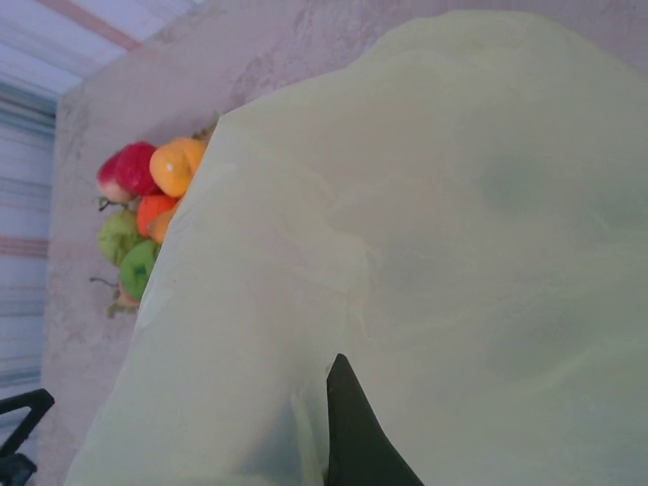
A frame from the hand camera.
> Please estimate how far the point at (536, 278) lies from the point at (439, 248). In centimetres, please. Number only.
7.0
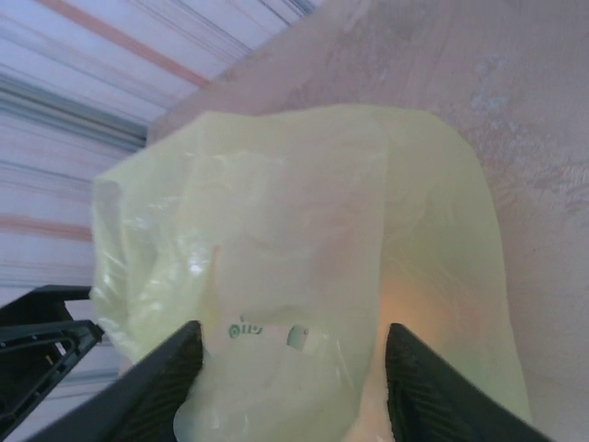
> Please estimate how far the point at (446, 109) lies from the point at (165, 108). In centimetres, please. Number only.
62.9
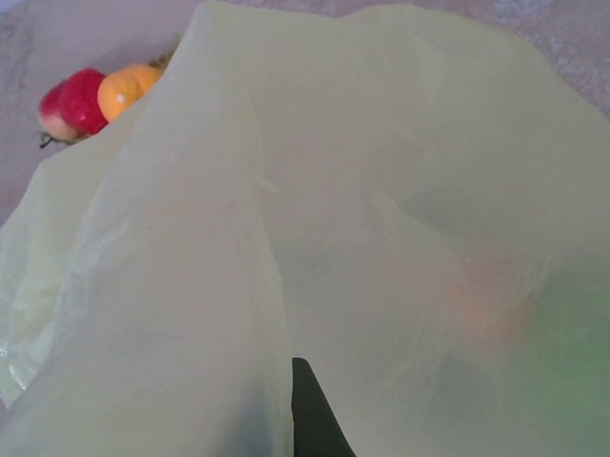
> Please estimate how far the point at (315, 8) lies from the point at (553, 15). In centimetres, please. Number only.
17.1
